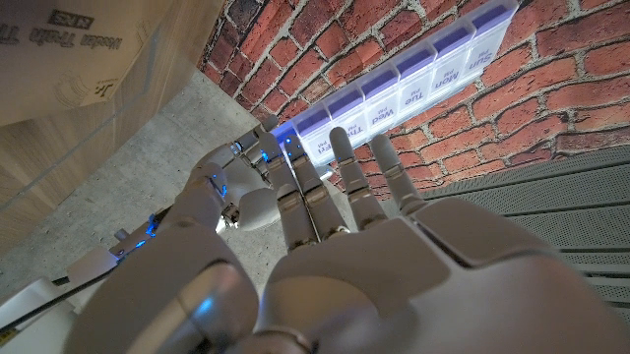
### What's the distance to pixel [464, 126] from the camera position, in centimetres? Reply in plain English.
Roughly 58.7 centimeters from the viewpoint.

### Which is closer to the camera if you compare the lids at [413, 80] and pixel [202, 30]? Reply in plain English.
The lids at [413, 80] is closer to the camera.

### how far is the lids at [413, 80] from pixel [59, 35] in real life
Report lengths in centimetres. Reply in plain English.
They're about 25.2 centimeters apart.

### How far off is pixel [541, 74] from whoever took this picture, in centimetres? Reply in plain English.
47.5 centimeters or so.

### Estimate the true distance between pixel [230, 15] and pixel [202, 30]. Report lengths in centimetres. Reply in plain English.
I'd say 8.4 centimeters.

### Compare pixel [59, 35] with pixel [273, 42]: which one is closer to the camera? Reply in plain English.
Pretty sure it's pixel [59, 35].

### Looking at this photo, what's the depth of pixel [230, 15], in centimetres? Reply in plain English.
About 57.8 centimeters from the camera.

